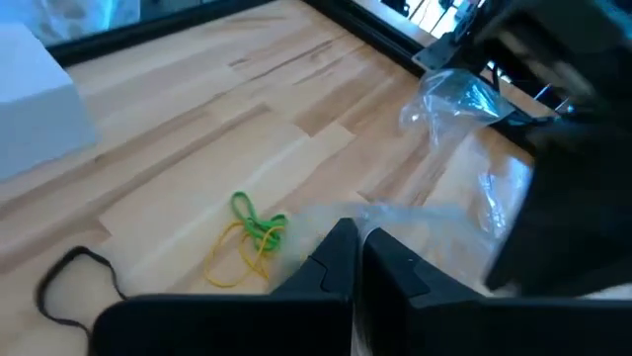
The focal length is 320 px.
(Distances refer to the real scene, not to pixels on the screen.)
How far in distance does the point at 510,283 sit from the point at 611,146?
0.067 meters

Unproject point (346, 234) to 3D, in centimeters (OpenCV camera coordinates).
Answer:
(0.8, 1.5, 9.0)

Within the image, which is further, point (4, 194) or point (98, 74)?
point (98, 74)

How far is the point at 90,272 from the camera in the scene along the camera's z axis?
10.68 inches

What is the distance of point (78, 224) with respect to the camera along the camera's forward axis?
0.954ft

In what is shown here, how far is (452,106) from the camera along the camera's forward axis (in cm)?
51.8

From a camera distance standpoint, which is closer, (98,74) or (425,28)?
(98,74)

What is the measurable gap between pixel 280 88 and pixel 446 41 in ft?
1.135

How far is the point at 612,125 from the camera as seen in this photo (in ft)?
0.377

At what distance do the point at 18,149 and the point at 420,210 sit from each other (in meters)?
0.423

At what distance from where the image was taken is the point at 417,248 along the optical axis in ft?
1.203

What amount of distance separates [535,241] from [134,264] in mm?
301

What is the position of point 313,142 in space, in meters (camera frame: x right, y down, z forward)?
(-0.008, -0.050, 0.423)

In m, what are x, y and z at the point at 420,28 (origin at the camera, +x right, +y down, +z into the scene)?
(0.213, -0.322, 0.671)

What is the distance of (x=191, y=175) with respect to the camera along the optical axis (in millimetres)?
350

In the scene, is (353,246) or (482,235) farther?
(482,235)

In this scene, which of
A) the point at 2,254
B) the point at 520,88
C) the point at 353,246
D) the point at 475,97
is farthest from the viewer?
the point at 520,88

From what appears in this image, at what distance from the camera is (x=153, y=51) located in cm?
44.8

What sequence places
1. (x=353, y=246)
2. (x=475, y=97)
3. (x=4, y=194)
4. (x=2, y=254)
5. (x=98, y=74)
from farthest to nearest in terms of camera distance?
1. (x=475, y=97)
2. (x=98, y=74)
3. (x=4, y=194)
4. (x=2, y=254)
5. (x=353, y=246)

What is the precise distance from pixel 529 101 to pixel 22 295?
790 mm

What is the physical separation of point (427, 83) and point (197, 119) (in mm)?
378

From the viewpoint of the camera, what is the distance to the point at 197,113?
0.404 metres

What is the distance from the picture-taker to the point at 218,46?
19.30 inches
